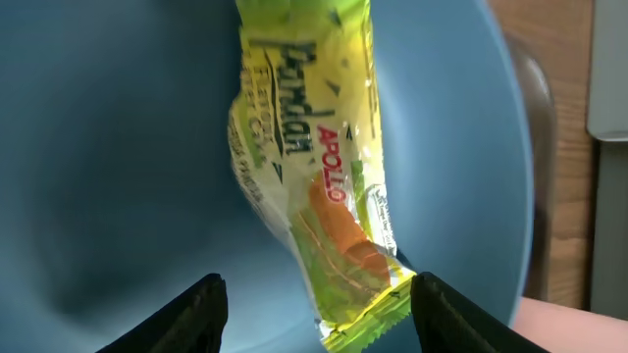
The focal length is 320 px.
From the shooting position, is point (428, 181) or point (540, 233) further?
point (540, 233)

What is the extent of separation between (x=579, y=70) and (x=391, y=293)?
23.4cm

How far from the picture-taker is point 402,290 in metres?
0.096

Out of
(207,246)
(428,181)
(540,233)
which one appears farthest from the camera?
(540,233)

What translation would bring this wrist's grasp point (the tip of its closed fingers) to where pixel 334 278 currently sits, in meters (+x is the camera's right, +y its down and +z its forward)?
(0.006, -0.003, 0.001)

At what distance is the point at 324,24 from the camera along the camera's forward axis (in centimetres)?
9.0

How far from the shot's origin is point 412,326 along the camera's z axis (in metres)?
0.126

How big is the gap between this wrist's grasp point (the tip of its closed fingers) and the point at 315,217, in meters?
0.022

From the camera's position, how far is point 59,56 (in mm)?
93

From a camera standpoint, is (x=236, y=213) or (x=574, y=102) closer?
(x=236, y=213)

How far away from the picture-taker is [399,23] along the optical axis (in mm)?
117

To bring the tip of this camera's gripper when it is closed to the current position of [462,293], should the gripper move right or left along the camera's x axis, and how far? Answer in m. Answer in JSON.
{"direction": "right", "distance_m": 0.057}

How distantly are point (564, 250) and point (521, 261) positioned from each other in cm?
14.2

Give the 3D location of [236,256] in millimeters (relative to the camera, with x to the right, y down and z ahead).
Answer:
(-30, 30, 121)

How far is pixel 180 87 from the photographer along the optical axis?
111 millimetres

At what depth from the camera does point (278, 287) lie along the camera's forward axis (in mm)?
128

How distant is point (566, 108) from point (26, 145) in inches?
11.32

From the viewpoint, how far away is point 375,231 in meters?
0.098

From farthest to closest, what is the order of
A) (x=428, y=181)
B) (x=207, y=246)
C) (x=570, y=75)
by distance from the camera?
(x=570, y=75) → (x=428, y=181) → (x=207, y=246)

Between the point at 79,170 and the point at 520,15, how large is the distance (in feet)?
0.794

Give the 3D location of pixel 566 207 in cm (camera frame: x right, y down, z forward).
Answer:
(17.2, 2.1, 21.7)

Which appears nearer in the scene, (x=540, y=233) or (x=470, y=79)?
(x=470, y=79)

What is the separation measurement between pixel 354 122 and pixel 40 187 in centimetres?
9.6

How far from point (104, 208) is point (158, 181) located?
0.018 metres

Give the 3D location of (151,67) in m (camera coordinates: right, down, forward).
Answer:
(-0.056, -0.037, 0.107)

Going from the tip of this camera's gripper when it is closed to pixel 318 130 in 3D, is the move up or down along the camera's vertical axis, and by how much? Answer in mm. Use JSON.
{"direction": "up", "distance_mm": 47}

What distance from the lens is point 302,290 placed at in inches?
5.19
